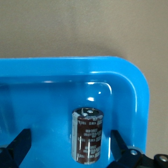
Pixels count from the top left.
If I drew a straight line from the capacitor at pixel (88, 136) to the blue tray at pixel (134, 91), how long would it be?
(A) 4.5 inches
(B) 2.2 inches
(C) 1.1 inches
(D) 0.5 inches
B
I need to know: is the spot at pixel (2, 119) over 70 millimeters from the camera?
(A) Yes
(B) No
A
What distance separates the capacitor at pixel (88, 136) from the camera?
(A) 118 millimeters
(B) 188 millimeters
A
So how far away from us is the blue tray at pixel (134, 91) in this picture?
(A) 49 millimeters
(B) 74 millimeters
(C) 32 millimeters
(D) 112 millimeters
D
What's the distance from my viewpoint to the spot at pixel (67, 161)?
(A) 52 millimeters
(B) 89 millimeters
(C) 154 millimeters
C
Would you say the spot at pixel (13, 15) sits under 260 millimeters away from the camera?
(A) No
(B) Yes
B
